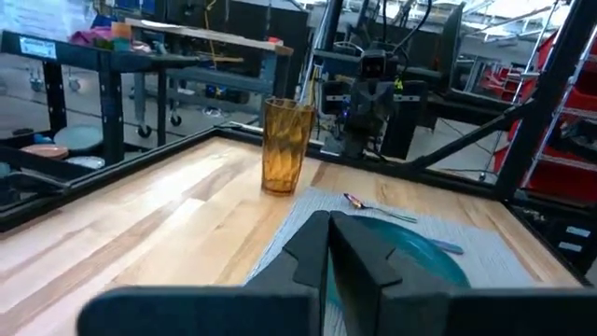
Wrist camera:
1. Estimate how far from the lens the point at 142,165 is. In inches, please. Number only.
22.2
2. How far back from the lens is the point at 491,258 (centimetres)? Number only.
45.5
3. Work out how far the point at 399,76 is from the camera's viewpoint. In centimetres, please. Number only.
60.9
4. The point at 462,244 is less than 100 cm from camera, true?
yep
